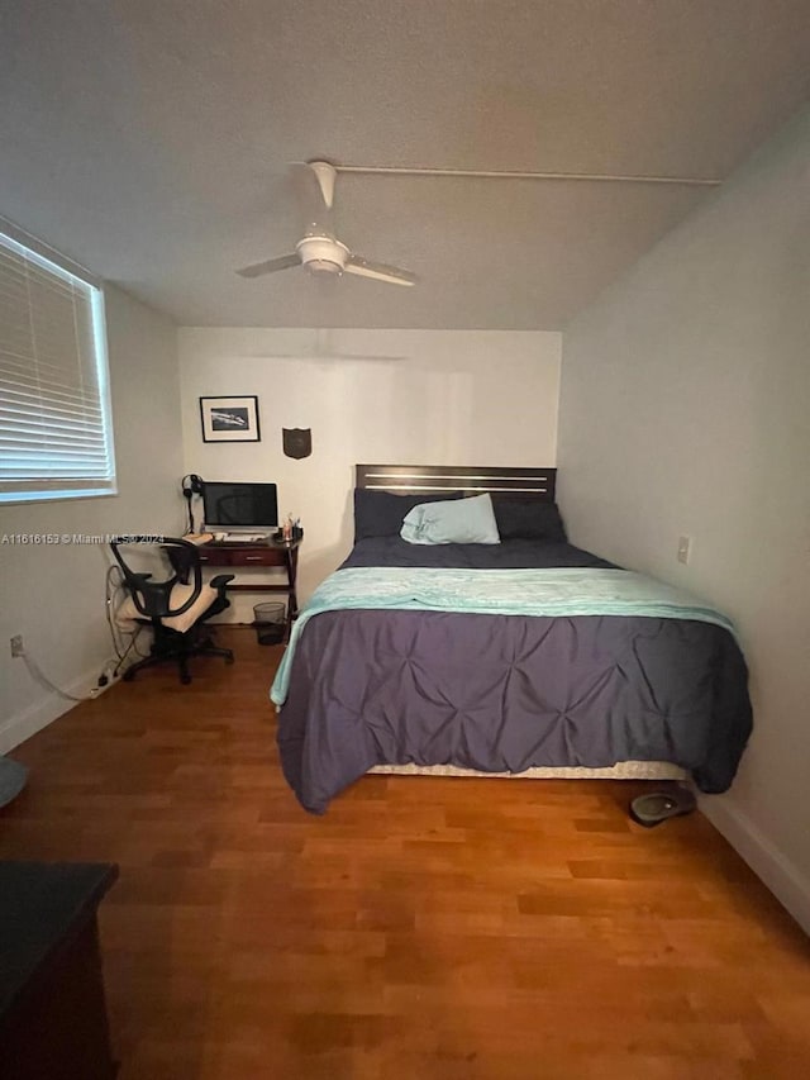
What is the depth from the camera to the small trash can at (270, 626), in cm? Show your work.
Edges: (269, 602), (269, 646)
Physical size across the line of sight ≈ 32.4 cm
Size in pixels = 646 - 602 = 44 px
Focal length ≈ 430 px
Depth = focal length × physical size / size in pixels = 430 × 32.4 / 44 = 316.6 cm
